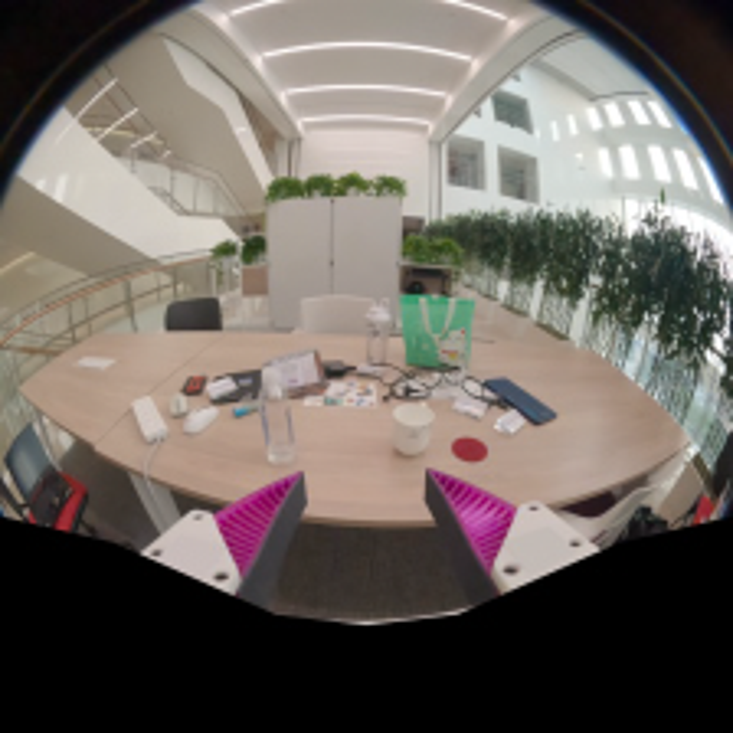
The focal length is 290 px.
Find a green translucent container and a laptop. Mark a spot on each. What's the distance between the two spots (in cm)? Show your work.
Green translucent container: at (436, 332), depth ≈ 100.3 cm
Laptop: at (289, 374), depth ≈ 93.4 cm
Difference across the image ≈ 53.1 cm
Depth difference = 100.3 − 93.4 = 6.9 cm
Straight-line distance = √(difference across the image² + depth difference²) = √(53.1² + 6.9²) = 53.5 cm
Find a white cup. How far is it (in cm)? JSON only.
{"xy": [413, 423], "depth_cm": 58.7}
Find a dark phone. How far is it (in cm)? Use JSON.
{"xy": [518, 404], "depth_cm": 80.5}
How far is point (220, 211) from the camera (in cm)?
503.1
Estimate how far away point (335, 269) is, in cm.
318.8
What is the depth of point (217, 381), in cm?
86.3
